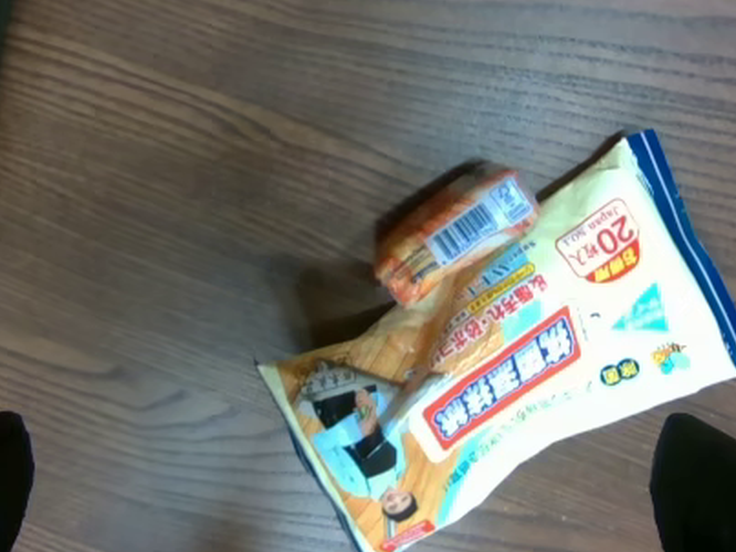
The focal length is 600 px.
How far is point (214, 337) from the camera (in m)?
0.326
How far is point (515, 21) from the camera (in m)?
0.285
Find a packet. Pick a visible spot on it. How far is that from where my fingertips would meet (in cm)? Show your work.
Where the fingertips would meet: pixel (325, 447), depth ~ 9.5 cm
Packet: pixel (574, 328), depth ~ 28.2 cm
Forward = object depth - fingertip depth = 28.2 - 9.5 = 18.7 cm
Right of the fingertips ~ 11.7 cm
Down from the fingertips ~ 0.9 cm
Straight-line distance = sqrt(forward**2 + right**2 + down**2) = sqrt(18.7**2 + 11.7**2 + 0.9**2) = 22.1 cm
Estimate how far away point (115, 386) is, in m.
0.336
